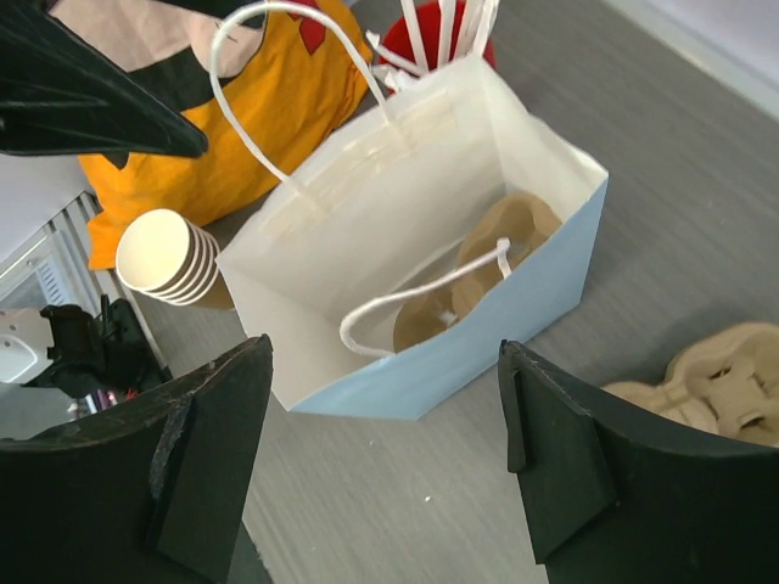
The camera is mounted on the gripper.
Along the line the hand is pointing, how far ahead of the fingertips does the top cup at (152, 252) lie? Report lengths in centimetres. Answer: 25.6 centimetres
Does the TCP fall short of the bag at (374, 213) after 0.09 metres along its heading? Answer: Yep
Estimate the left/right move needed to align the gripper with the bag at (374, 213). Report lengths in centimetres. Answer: Left 1.2 centimetres
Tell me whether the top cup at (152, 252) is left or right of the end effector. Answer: Left
